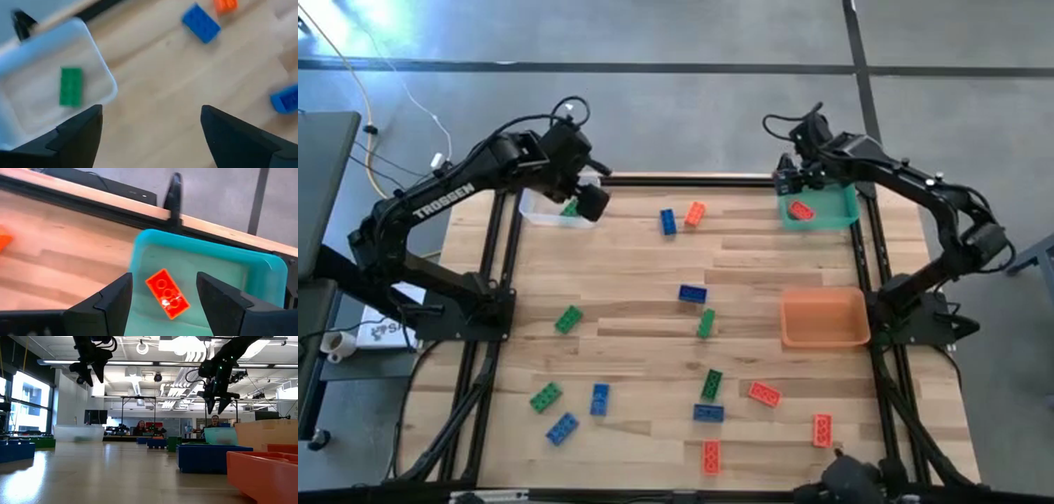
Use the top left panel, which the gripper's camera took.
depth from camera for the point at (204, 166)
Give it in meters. Looks like 0.328 m.
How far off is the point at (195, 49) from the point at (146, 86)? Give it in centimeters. They're about 11.1 cm apart.
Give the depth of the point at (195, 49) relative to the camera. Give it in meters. 0.341 m from the camera.
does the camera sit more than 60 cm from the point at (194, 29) No.
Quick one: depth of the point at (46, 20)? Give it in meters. Its depth is about 0.315 m.
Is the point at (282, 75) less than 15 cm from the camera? No.
